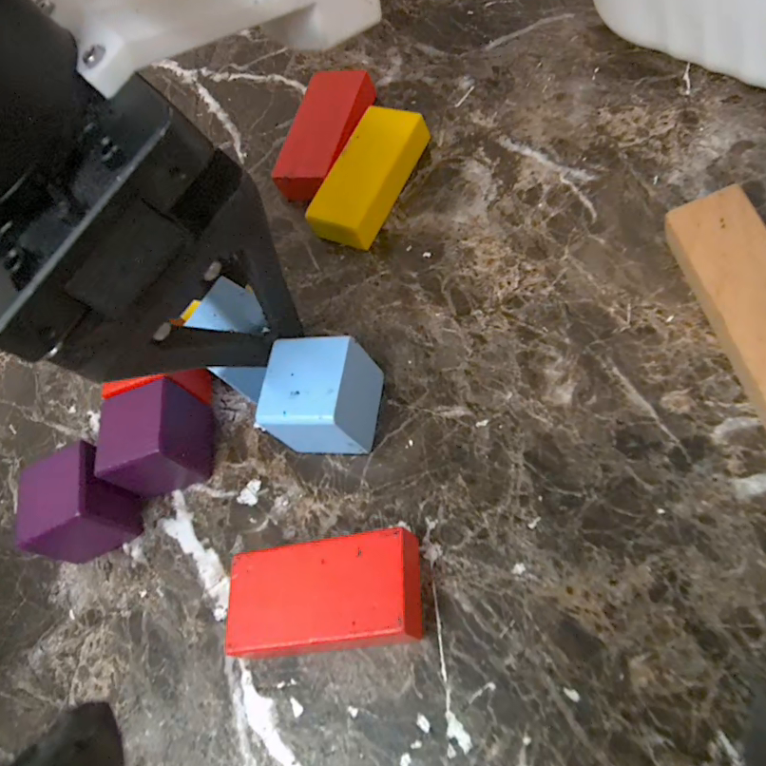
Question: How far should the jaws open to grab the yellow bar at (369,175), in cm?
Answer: 3.2

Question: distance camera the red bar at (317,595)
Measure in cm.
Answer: 19.4

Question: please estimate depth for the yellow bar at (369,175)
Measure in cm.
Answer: 26.6

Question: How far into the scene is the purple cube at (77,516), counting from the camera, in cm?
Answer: 22.1

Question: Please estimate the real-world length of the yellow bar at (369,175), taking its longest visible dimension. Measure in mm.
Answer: 62

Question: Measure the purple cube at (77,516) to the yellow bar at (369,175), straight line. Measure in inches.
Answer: 6.4

